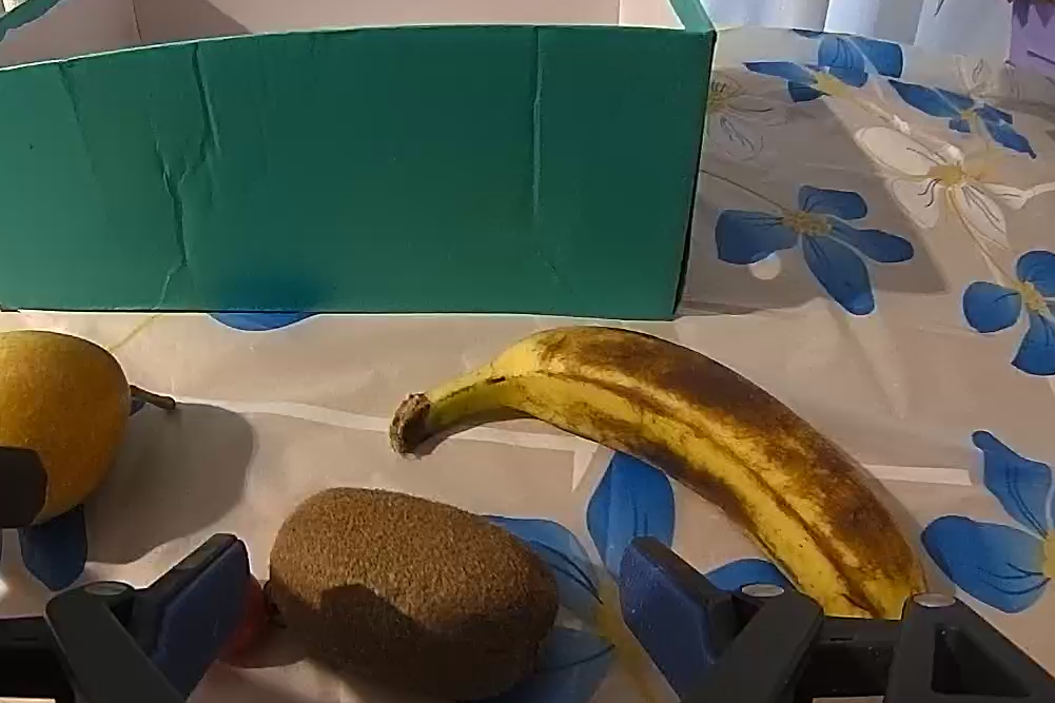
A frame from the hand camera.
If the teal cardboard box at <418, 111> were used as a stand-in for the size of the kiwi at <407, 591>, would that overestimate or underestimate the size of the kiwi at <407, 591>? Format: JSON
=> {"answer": "overestimate"}
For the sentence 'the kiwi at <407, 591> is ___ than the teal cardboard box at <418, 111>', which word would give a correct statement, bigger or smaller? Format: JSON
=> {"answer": "smaller"}
